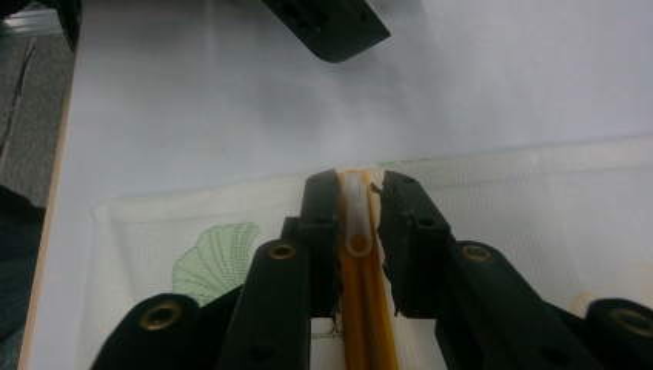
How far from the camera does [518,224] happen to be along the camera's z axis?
0.118 metres

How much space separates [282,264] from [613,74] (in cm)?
16.1

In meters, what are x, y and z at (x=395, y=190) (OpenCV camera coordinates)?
(0.017, 0.001, 0.084)

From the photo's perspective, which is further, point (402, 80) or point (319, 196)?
point (402, 80)

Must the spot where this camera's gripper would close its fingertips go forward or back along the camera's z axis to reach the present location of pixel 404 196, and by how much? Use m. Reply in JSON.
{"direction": "back", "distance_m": 0.033}

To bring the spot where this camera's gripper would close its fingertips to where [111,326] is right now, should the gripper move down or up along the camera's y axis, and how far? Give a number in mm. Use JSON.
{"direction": "down", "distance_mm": 41}

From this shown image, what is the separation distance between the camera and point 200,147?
0.134m

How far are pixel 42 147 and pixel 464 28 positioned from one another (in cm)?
113.1

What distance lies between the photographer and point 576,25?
0.148m

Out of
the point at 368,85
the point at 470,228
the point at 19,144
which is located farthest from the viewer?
the point at 19,144

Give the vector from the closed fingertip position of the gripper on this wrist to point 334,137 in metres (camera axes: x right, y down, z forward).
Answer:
(-0.005, -0.025, 0.021)

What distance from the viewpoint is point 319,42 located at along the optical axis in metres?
0.106

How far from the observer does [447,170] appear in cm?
12.6

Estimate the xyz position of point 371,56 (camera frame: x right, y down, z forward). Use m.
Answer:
(0.020, -0.056, 0.147)

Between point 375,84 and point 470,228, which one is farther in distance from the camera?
point 375,84

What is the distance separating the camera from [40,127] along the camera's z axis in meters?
0.931

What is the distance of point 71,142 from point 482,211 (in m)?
0.164

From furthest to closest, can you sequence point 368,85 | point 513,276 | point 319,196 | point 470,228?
1. point 368,85
2. point 470,228
3. point 319,196
4. point 513,276

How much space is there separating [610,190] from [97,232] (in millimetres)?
189

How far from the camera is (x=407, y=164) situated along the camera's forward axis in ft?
0.417

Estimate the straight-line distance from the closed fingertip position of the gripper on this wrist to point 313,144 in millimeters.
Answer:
33

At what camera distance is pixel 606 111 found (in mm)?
133

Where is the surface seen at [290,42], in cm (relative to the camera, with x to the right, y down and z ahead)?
(-1.6, -6.4, 15.1)

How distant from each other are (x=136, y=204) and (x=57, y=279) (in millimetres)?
36

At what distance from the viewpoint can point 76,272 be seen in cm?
11.8

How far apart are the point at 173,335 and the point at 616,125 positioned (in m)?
0.165

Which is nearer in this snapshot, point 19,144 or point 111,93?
point 111,93
